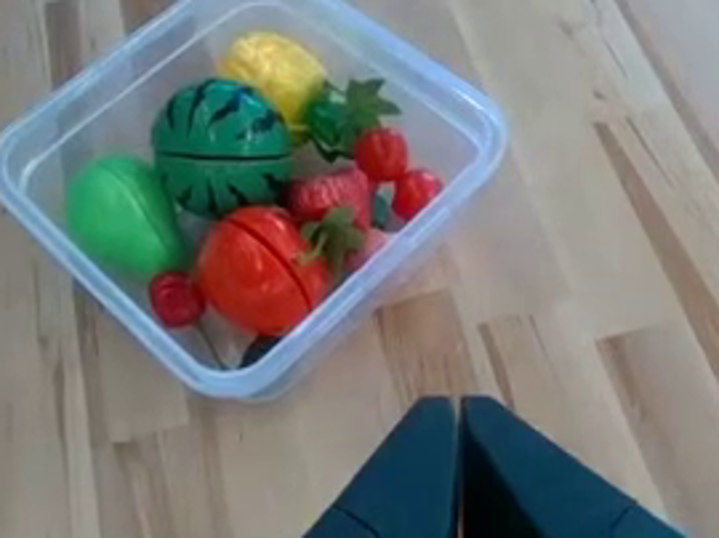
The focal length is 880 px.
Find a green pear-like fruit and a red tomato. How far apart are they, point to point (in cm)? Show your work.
Green pear-like fruit: pixel (118, 206), depth ≈ 37.5 cm
Red tomato: pixel (262, 278), depth ≈ 35.0 cm
Offset across the image ≈ 7.2 cm
Depth offset = 37.5 − 35.0 = 2.5 cm
Total distance = √(offset across the image² + depth offset²) = √(7.2² + 2.5²) = 7.6 cm
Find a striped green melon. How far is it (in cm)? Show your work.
Position in the image: (219, 131)
Edge pixels: (155, 165), (286, 128)
Span in the image = √((286 − 155)² + (165 − 128)²) = 136 px
Real span ≈ 5.9 cm
Depth = focal length × real span / span in the image = 880 × 5.9 / 136 = 38.2 cm
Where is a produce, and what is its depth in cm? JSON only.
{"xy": [272, 65], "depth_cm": 38.7}
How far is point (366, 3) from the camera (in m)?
0.48
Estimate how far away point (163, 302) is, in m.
0.38
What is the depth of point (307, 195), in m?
0.36
